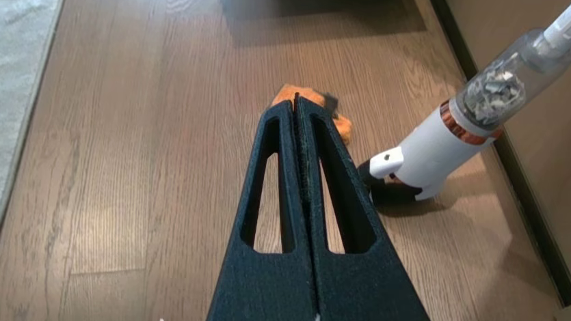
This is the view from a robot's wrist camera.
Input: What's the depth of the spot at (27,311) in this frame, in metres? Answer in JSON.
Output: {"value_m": 0.682}
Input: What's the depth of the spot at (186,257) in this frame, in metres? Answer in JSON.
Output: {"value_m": 0.725}
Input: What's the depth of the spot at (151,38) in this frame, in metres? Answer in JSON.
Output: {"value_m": 0.985}
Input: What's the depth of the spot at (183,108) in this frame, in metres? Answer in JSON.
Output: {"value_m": 0.880}
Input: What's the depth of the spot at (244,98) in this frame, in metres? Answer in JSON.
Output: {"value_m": 0.894}
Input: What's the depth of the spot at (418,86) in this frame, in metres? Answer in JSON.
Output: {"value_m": 0.911}
